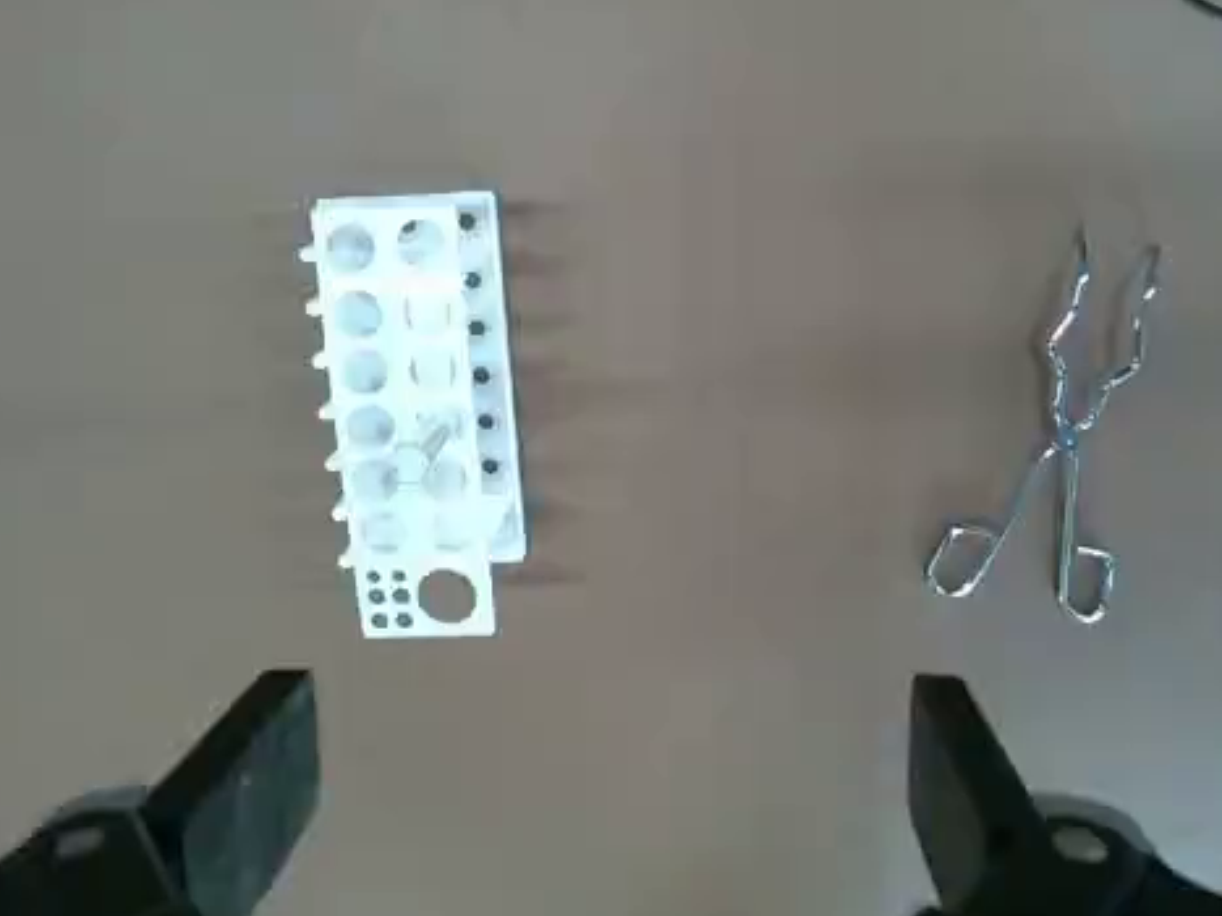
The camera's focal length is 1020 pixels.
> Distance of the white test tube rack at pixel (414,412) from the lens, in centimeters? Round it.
50 cm.
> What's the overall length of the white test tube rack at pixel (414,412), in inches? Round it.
9 in.
